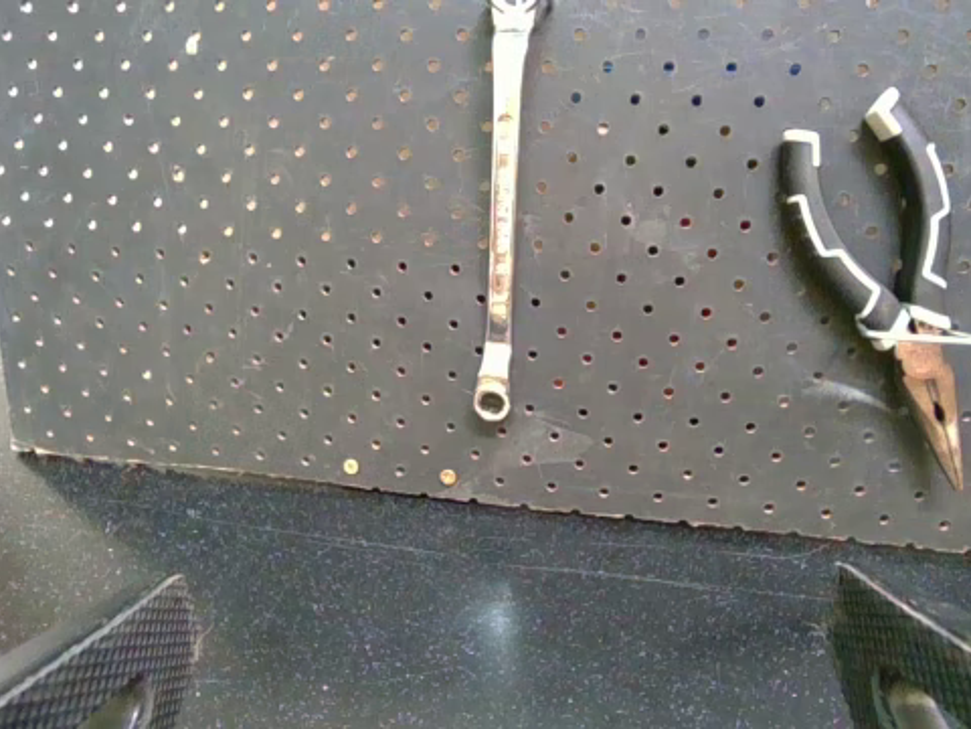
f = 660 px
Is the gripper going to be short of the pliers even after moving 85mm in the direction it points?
Yes
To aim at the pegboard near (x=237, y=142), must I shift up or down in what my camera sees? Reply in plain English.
Up from the camera's view.
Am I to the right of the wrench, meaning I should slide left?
Yes
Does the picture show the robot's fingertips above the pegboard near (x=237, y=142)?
No.
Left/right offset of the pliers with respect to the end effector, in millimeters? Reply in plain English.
Should be 161mm to the right.
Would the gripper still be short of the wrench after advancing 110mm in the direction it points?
Yes
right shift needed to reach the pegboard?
No
